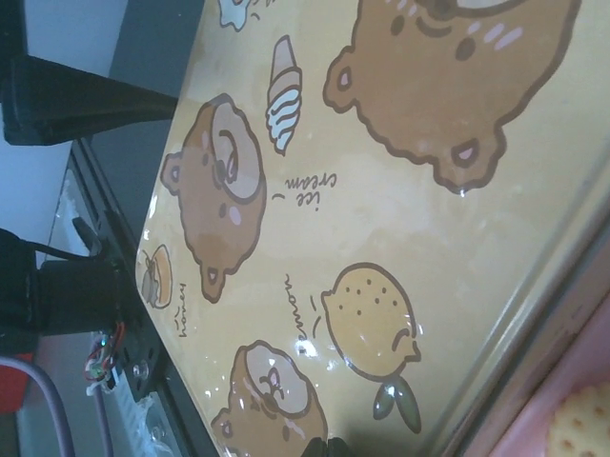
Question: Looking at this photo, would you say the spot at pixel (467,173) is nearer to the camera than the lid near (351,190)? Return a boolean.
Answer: True

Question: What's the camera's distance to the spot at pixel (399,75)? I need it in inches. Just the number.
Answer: 3.9

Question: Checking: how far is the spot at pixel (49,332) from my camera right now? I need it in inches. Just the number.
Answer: 13.3

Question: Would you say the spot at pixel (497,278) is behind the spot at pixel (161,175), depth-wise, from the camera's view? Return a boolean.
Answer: False

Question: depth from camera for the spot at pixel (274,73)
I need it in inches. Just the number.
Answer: 5.6

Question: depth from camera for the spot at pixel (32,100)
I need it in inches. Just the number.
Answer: 6.3

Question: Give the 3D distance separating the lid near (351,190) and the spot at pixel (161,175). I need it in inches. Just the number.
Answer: 5.3

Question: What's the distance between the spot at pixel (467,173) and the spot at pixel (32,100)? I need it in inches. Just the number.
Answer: 6.3

